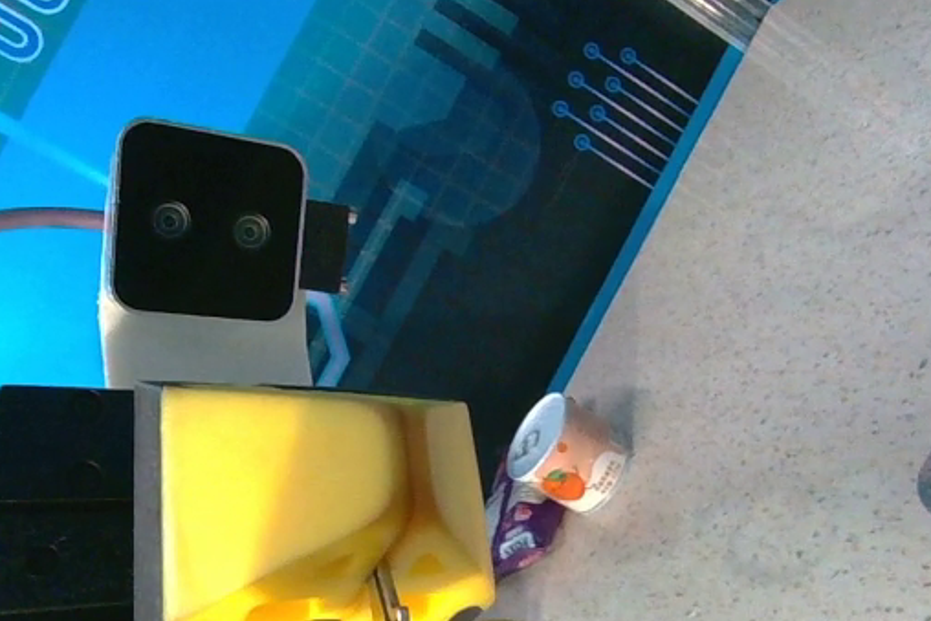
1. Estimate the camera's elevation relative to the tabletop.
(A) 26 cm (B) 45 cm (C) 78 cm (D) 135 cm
A
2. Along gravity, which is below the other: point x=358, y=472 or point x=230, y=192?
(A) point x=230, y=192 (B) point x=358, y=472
B
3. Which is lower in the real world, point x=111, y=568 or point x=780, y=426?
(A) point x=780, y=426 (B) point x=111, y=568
A
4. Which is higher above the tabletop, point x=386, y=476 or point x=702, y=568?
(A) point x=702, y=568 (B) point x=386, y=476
B
